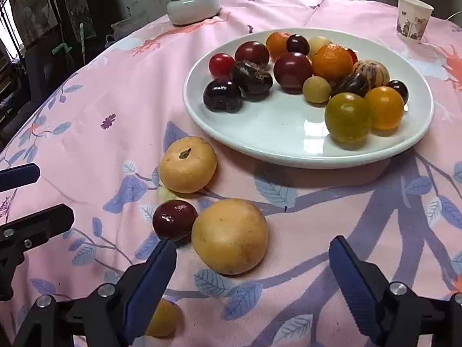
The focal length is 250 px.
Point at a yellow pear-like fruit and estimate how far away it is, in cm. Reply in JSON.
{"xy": [188, 164], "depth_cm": 17.0}
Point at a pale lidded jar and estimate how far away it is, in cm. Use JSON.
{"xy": [193, 5], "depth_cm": 46.3}
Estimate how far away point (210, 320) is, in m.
0.12
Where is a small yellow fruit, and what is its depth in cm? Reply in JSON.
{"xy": [163, 318], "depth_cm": 11.3}
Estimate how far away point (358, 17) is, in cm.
41.5
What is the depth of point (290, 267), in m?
0.14
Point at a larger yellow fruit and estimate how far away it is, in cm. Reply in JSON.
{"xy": [230, 236], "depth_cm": 12.5}
